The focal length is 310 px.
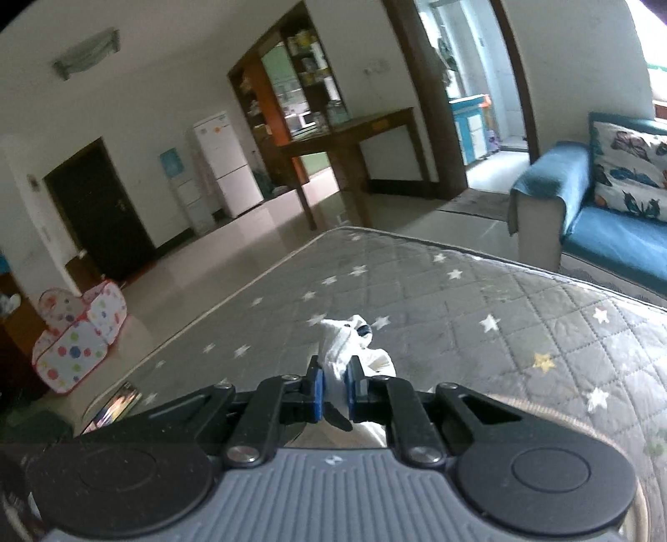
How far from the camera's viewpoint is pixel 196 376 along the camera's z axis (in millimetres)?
423

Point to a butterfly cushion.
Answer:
[629, 166]

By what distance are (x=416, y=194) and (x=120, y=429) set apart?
8.900ft

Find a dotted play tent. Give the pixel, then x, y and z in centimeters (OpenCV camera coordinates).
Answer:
(79, 341), at (-214.6, 42.4, 194.3)

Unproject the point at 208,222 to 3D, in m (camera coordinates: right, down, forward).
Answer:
(-1.754, -0.969, 4.030)

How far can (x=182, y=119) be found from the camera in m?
3.502

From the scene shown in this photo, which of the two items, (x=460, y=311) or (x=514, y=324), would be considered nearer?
(x=514, y=324)

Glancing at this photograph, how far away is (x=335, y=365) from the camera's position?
13.4 cm

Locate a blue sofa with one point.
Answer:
[616,229]

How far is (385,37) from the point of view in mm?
1721

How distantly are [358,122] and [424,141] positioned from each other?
1.838ft

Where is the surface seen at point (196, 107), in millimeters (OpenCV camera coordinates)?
(-1950, -2611, 3549)

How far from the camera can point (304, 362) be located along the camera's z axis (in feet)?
1.254

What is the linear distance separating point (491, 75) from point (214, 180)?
3.882 metres

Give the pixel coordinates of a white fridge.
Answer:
[225,163]

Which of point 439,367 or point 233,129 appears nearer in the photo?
point 439,367

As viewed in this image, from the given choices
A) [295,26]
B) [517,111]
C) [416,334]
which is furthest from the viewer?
[517,111]

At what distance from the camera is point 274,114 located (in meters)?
3.808

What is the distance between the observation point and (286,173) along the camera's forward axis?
4.073 meters

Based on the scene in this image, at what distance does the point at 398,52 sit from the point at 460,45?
6.604ft

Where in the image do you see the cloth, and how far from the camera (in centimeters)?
(345,341), 14.0 centimeters

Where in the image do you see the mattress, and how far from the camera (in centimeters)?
(458, 300), 37.7 centimeters

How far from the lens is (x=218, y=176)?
367.1cm
